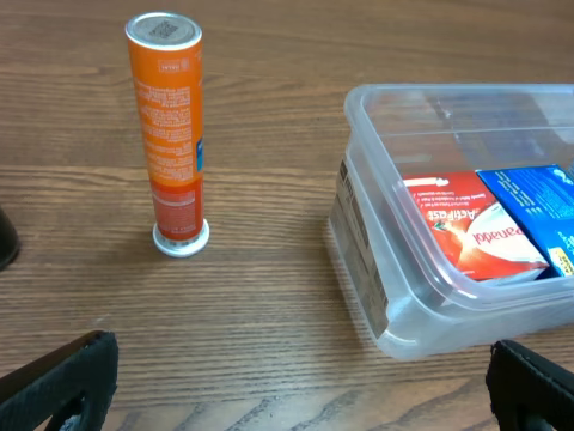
Against the container near (428, 129), is the orange-banded bottle positioned right or left in this shot?
left
With respect to the orange-banded bottle, where is the container near (428, 129) in depth from the camera: farther or closer?
farther
